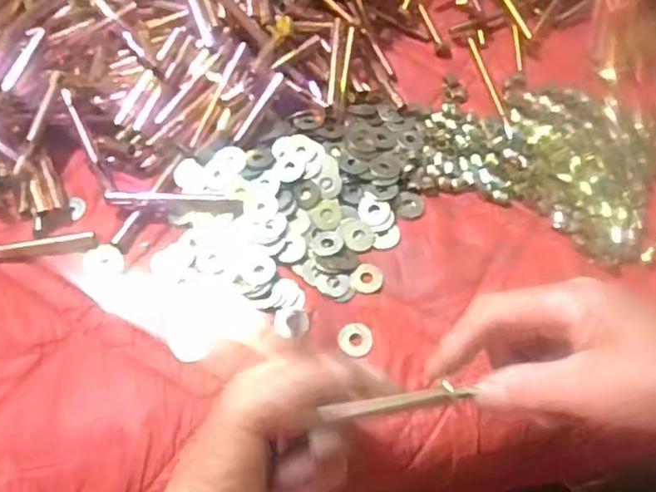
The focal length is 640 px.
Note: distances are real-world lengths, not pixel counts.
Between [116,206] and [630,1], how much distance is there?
450 millimetres

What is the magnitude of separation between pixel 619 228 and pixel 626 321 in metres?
0.181

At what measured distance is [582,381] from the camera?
0.279 meters

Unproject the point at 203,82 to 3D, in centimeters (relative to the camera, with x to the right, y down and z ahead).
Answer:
(-9.4, -12.4, 49.4)

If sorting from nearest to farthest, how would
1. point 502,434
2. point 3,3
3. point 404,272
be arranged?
point 502,434, point 404,272, point 3,3

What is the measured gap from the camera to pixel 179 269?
43.9cm

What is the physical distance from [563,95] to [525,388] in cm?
30.9

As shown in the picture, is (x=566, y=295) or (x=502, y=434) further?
(x=502, y=434)

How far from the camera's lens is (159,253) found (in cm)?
44.6

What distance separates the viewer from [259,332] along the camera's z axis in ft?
1.346

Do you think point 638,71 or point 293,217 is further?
point 638,71

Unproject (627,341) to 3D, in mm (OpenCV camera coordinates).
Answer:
(131, 42, 275)

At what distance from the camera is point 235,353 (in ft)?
1.327

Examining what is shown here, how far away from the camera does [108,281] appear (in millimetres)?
433

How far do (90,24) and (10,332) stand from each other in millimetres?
248

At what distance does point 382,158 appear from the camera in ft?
1.542

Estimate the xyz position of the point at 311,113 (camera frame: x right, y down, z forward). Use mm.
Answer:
(-12, -100, 488)

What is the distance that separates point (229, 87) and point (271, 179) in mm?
90

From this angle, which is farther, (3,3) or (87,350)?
(3,3)

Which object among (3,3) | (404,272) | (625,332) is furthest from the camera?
(3,3)

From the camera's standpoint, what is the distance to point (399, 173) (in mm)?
465

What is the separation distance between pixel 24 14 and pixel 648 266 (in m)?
0.505

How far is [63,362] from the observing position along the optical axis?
1.329ft
